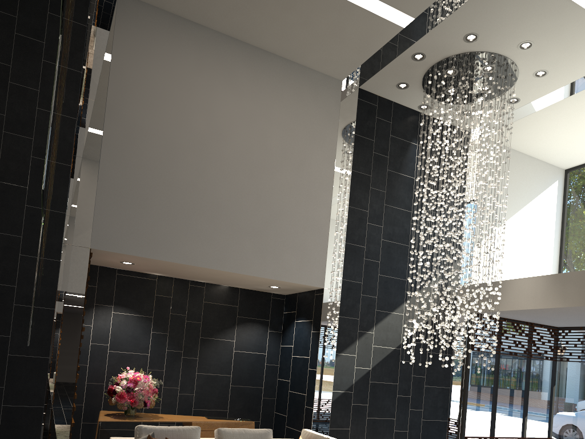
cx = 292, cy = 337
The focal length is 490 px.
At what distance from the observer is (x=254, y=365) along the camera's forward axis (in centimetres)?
814

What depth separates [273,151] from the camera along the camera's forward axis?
6.88m

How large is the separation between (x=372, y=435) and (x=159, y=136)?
5.18 metres

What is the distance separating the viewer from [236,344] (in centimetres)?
799

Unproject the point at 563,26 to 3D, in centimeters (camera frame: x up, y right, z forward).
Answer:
(370, 322, 585)

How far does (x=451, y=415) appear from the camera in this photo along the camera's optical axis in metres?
8.38

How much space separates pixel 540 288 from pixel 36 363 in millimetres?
6914

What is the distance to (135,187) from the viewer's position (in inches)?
238

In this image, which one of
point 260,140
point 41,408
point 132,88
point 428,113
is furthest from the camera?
point 428,113

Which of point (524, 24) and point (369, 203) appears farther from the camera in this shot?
point (369, 203)

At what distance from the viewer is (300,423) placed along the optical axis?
7458mm

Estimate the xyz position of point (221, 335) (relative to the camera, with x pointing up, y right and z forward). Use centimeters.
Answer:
(3, -113, 789)

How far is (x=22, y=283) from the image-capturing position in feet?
18.0

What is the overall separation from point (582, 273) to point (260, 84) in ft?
16.9

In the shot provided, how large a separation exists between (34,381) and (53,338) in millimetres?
526

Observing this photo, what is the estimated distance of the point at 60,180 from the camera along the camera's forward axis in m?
5.66

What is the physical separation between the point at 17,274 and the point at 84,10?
3.21m

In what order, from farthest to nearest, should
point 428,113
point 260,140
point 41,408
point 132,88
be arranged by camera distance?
point 428,113 > point 260,140 > point 132,88 > point 41,408

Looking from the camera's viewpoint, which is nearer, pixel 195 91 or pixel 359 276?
pixel 195 91

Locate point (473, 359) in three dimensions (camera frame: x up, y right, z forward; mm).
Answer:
(-383, 3172, 8615)

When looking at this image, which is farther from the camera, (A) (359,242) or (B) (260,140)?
(A) (359,242)

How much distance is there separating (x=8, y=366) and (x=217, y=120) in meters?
3.98

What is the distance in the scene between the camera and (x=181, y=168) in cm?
629
